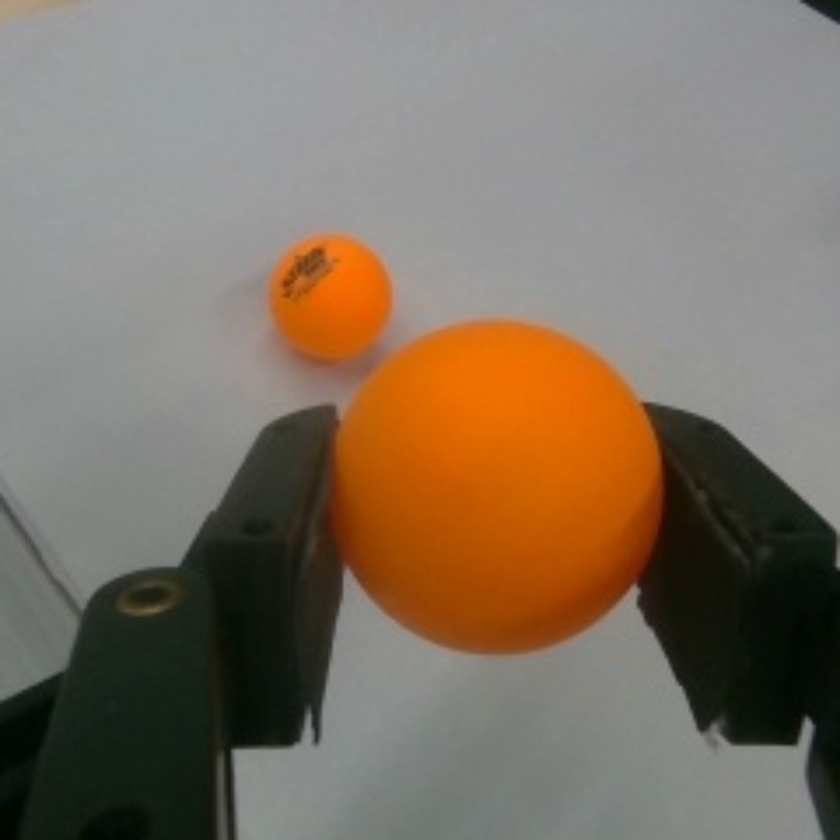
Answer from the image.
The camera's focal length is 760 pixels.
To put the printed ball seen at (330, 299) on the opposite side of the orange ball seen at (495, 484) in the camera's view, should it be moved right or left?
Right
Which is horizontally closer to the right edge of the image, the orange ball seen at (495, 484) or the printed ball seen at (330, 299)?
The orange ball
